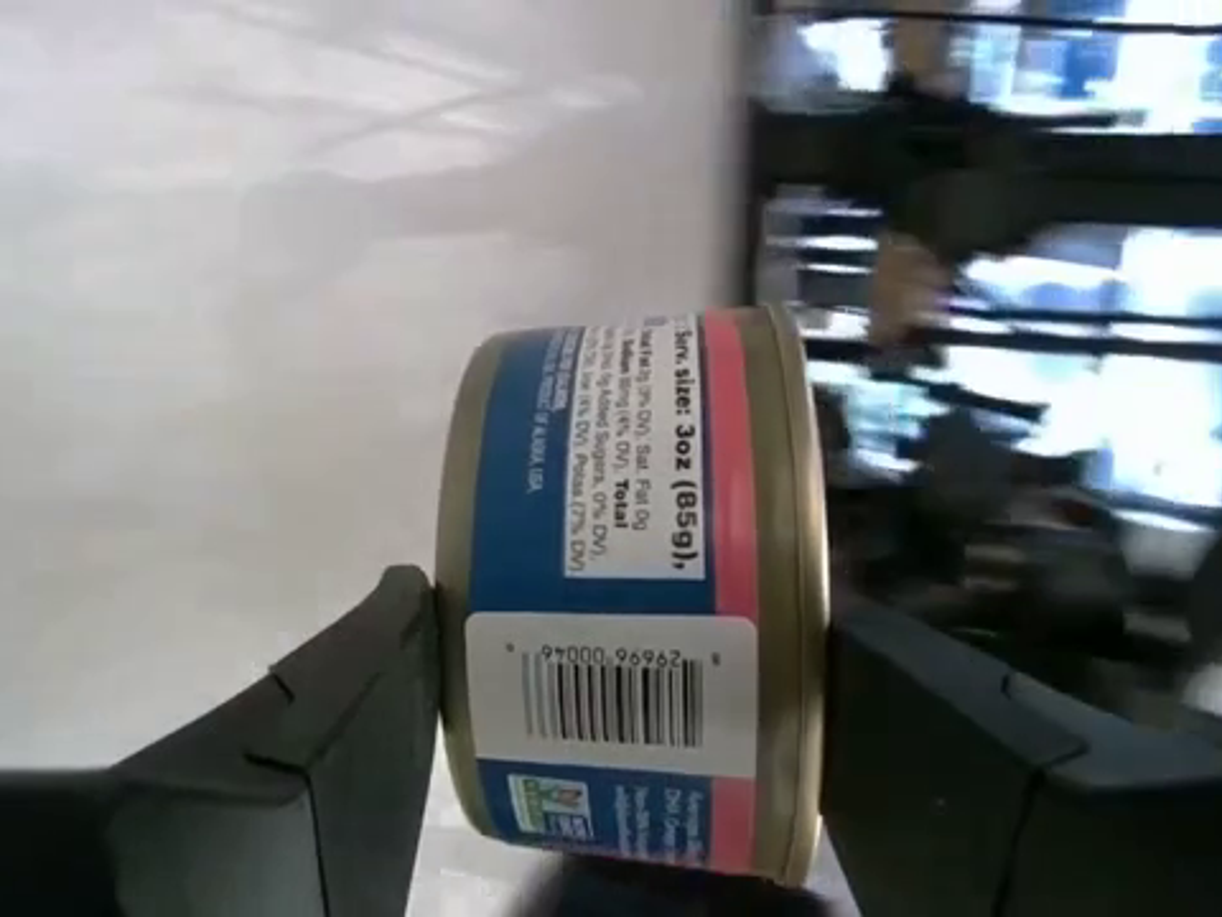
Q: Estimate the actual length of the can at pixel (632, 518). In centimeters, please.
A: ~6.5 cm
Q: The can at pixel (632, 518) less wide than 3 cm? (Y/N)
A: N
